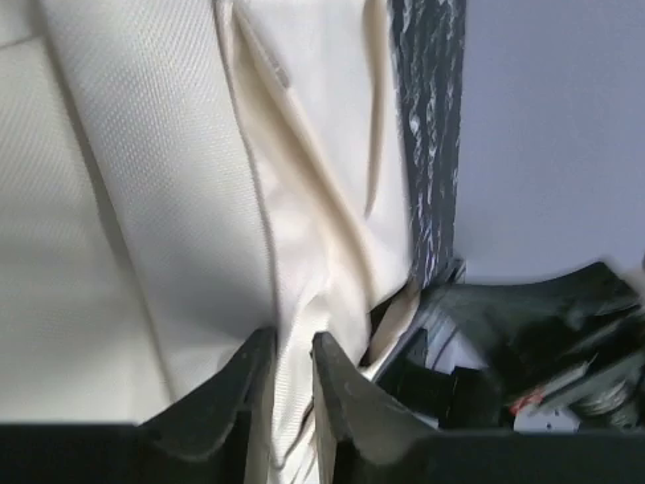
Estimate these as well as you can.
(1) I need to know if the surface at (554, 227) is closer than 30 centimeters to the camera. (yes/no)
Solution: No.
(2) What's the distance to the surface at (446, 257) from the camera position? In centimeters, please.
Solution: 80.4 centimeters.
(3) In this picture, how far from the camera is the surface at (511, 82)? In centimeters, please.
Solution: 75.0 centimeters.
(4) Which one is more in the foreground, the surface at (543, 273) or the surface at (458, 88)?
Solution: The surface at (458, 88).
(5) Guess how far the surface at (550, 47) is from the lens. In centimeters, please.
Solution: 71.2 centimeters.
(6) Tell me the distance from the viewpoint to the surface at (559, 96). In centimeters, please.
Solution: 72.9 centimeters.
